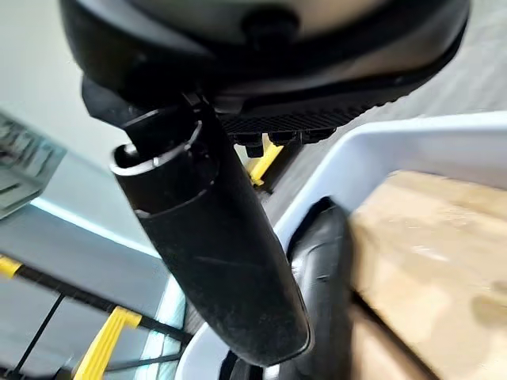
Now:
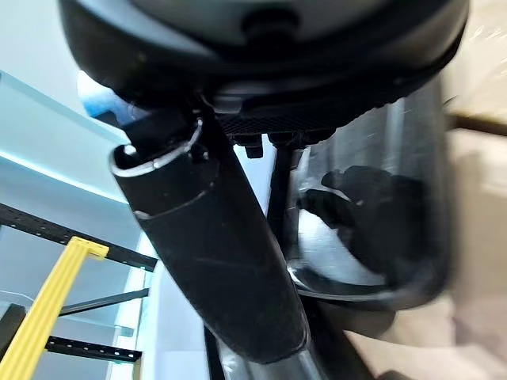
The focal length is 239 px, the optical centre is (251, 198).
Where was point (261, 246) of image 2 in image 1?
on the gripper
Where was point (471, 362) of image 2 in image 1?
out of view
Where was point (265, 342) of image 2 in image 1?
on the gripper
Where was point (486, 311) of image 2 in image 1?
out of view
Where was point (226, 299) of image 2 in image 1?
on the gripper
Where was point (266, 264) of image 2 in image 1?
on the gripper
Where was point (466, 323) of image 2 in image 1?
out of view
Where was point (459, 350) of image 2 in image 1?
out of view
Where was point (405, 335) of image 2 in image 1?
out of view
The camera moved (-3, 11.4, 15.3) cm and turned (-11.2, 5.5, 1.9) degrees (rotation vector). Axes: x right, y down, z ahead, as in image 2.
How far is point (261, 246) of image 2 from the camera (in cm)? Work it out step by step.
In image 1: it moves with the camera, so can't triangulate
Depth ≈ 6.5 cm
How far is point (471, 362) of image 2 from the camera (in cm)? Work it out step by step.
In image 1: out of view, so can't triangulate
Depth ≈ 12.6 cm
